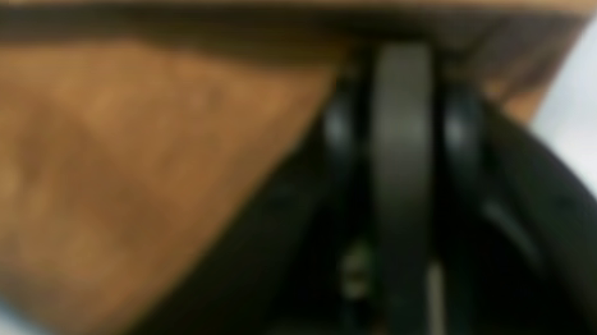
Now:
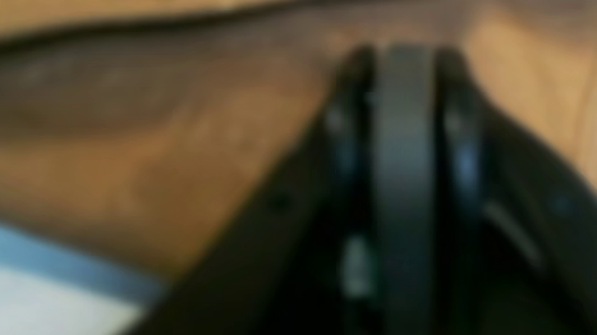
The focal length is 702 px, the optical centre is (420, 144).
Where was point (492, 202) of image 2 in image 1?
on the gripper
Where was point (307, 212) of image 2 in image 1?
on the gripper
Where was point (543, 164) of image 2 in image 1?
on the gripper
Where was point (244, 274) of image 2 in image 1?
on the gripper
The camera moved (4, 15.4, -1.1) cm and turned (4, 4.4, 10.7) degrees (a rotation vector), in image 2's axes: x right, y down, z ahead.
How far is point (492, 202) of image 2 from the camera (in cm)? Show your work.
Match in image 1: it moves with the camera, so can't triangulate
Estimated depth ≈ 8.8 cm
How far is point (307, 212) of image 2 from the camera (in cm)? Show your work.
Match in image 1: it moves with the camera, so can't triangulate
Estimated depth ≈ 8.2 cm
